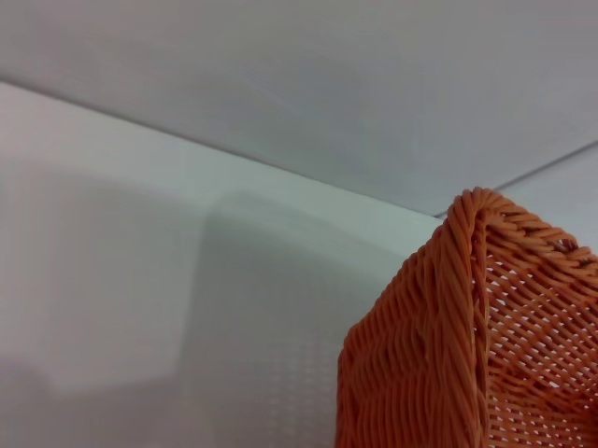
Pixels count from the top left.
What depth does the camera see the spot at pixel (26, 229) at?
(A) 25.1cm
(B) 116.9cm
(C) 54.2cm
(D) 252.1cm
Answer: A
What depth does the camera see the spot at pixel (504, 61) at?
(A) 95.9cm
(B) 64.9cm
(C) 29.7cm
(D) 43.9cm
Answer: C
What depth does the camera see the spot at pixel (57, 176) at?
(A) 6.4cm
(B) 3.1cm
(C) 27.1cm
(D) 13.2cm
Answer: C
